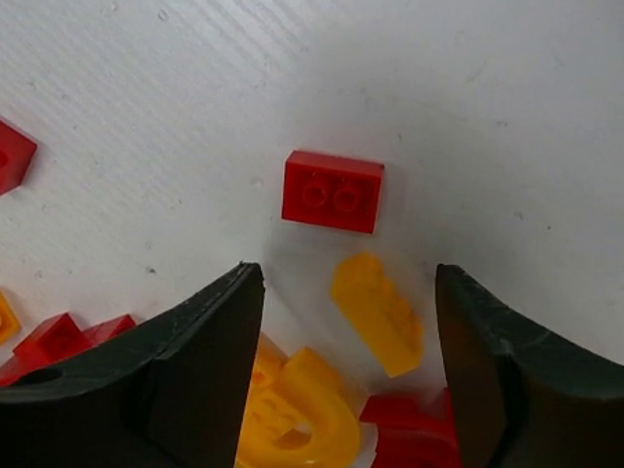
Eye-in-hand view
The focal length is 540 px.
Is the surface at column 39, row 271 more distant from the camera than 400mm? True or false?
=> false
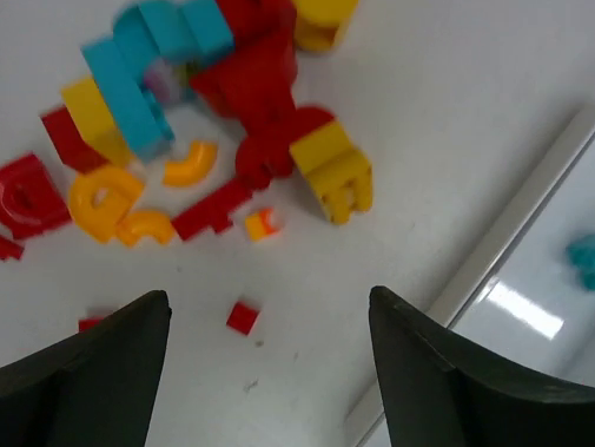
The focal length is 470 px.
Is the surface at column 560, row 216 more distant from the camera than 500mm? True or false?
=> false
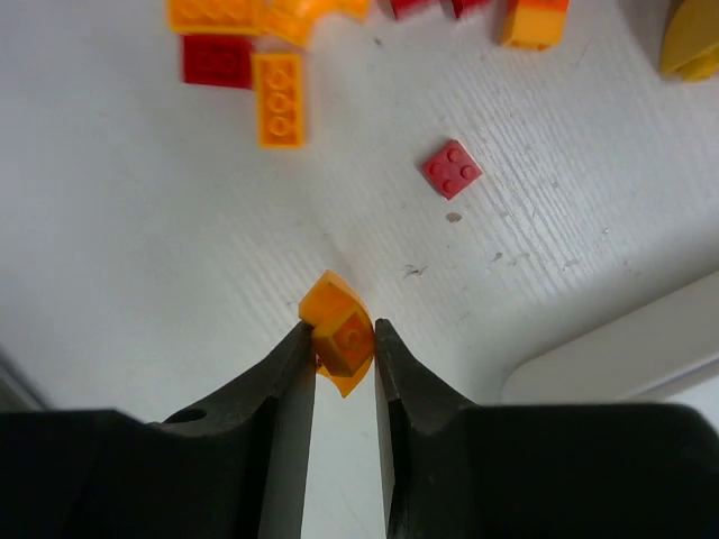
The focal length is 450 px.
Is the surface at column 439, row 62 more distant from the camera than 300mm? True or false?
=> false
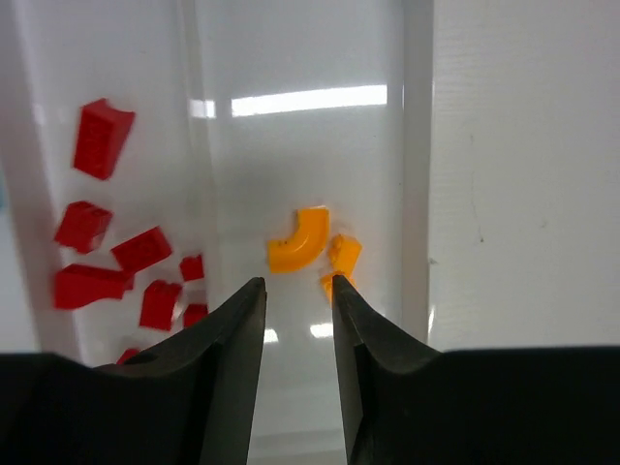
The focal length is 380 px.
Is the surface at column 86, row 191 more distant from the camera than 100mm? True or false?
=> true
